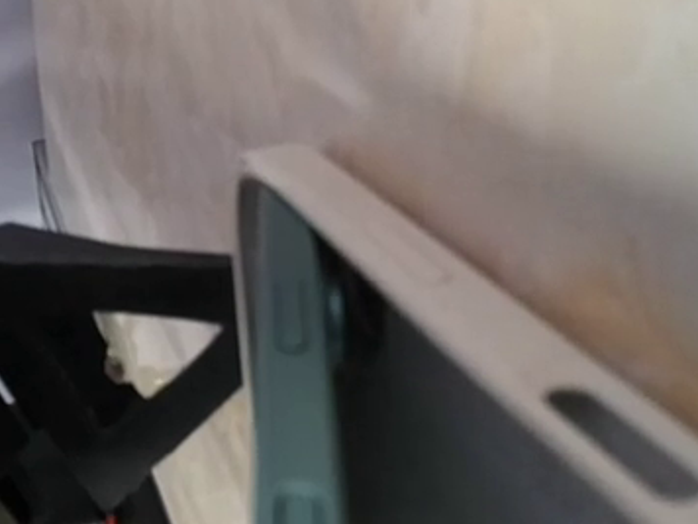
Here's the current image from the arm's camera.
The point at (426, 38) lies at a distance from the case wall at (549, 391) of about 5.1 centimetres.
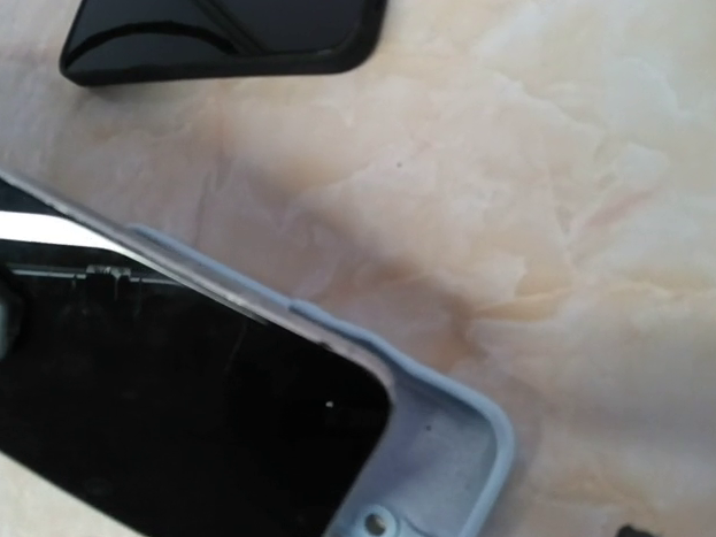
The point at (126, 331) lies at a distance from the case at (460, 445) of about 8.5 centimetres.
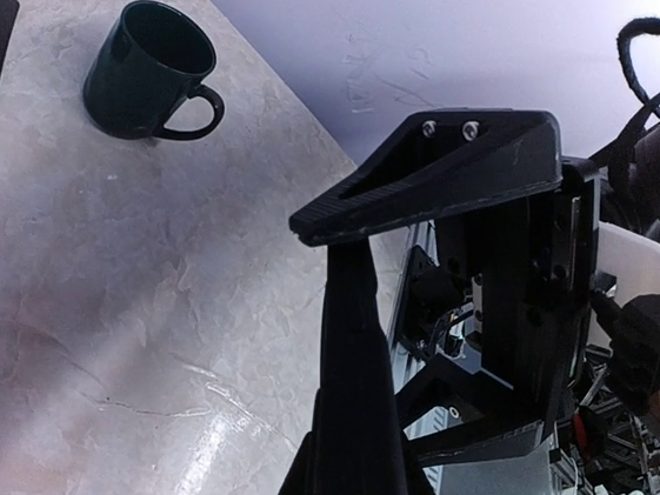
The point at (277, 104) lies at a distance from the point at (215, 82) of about 10.3 centimetres.
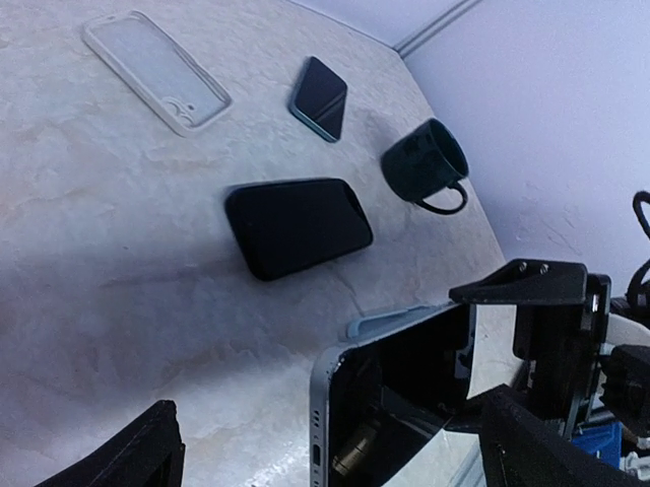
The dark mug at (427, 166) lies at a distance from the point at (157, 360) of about 35.4 centimetres.
